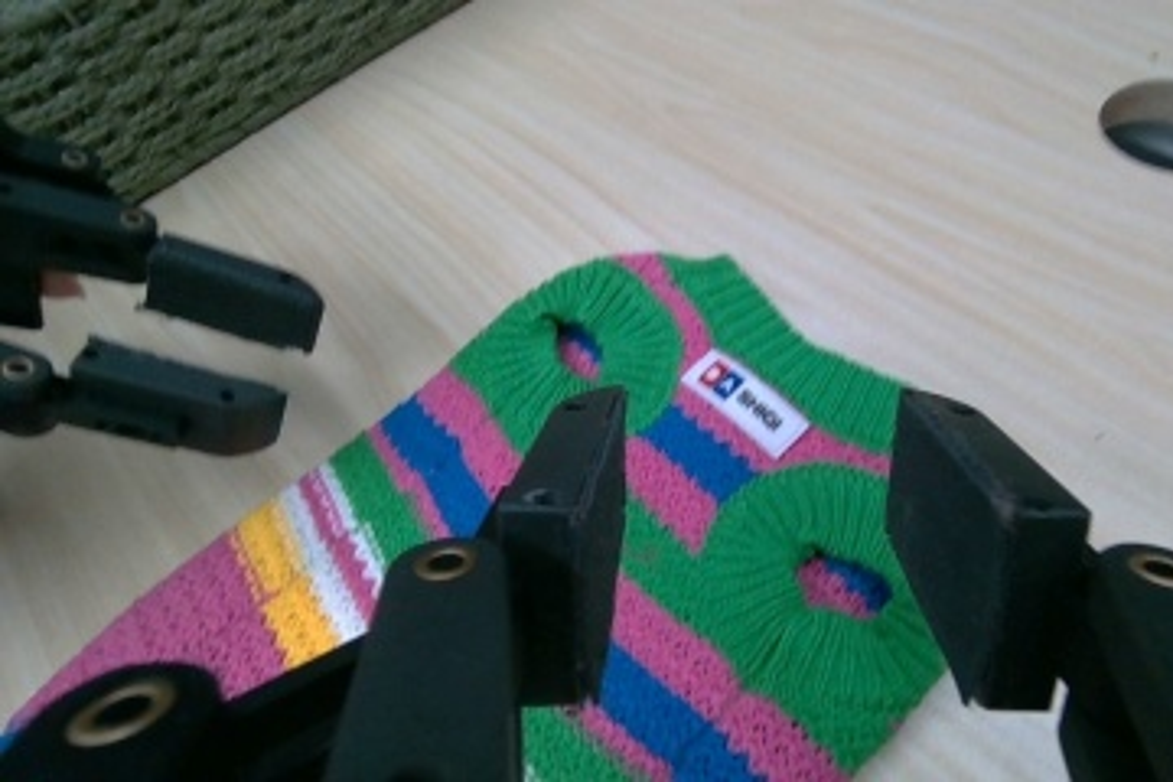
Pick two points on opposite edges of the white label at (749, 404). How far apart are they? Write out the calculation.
True span ≈ 3.6 cm
Opposite edges: (698, 362), (794, 440)
Apparent span = sqrt((794 - 698)^2 + (440 - 362)^2) = 124 px
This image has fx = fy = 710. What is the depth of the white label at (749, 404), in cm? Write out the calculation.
Distance = focal length * true span / apparent span = 710 * 3.6 / 124 = 20.6 cm
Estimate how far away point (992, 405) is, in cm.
19.7
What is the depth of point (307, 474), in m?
0.21
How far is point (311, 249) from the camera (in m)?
0.27
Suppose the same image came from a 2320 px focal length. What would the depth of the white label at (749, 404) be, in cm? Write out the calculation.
Distance = focal length * true span / apparent span = 2320 * 3.6 / 124 = 67.4 cm
